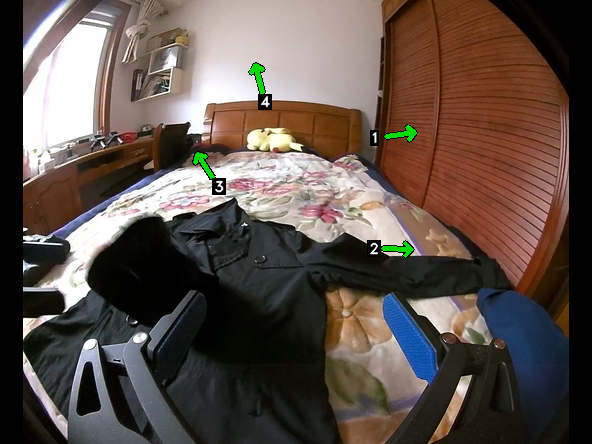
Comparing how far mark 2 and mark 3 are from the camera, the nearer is mark 2.
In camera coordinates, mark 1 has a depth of 911 mm.
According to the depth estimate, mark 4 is 1448 mm from the camera.
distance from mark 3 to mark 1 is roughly 1532 mm
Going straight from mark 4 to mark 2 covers 1950 mm.
